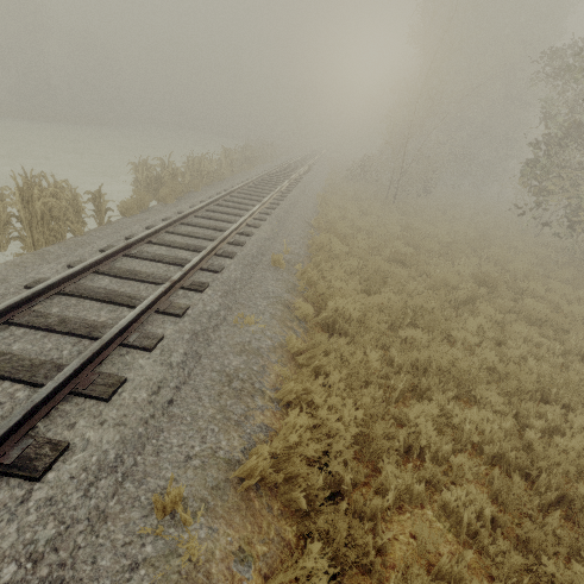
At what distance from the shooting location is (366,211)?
59.7 feet

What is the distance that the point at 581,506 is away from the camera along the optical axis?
4.17 metres

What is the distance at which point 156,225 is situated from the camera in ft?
32.3

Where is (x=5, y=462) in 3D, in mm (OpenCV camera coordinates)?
(-2346, 1392, 3138)

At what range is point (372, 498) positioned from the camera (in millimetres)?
3903

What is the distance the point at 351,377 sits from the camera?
19.2 ft

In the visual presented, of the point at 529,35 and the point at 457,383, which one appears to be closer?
the point at 457,383

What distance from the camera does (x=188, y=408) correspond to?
4.30m

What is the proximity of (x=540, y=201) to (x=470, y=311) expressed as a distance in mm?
7176

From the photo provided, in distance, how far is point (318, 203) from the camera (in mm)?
18318

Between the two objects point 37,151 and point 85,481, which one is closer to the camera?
point 85,481

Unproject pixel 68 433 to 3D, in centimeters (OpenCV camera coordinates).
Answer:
(-208, 132, 356)

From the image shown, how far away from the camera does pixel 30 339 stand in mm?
4789

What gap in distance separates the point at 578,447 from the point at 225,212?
10527mm

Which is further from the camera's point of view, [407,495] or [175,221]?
[175,221]

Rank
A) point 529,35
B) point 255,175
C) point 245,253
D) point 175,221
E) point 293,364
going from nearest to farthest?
point 293,364
point 245,253
point 175,221
point 255,175
point 529,35

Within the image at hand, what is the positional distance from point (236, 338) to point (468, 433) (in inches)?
137

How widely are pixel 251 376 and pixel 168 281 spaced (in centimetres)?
244

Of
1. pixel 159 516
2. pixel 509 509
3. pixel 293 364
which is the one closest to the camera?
pixel 159 516

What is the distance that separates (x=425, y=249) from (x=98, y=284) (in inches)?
415

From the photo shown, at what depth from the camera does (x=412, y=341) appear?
7516 mm
